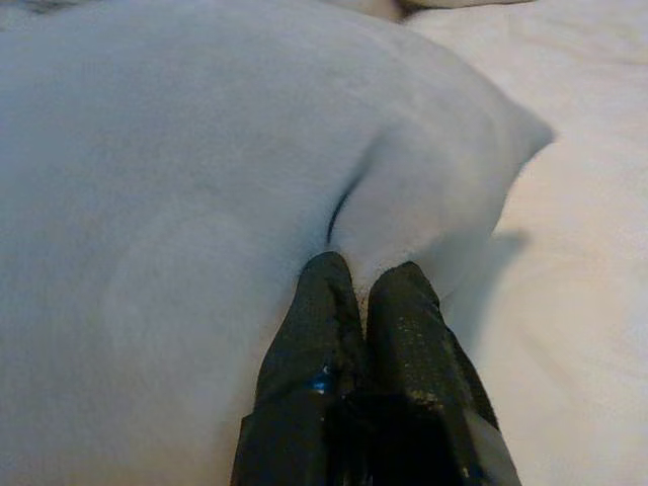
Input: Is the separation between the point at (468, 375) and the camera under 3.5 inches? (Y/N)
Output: Y
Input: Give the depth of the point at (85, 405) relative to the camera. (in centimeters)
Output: 8.1 centimeters
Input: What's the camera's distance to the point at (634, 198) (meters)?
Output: 0.381 meters
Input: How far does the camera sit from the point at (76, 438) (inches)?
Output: 3.1 inches
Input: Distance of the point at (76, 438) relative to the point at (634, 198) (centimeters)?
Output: 46.0 centimeters
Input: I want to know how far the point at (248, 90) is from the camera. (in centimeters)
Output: 11.4 centimeters
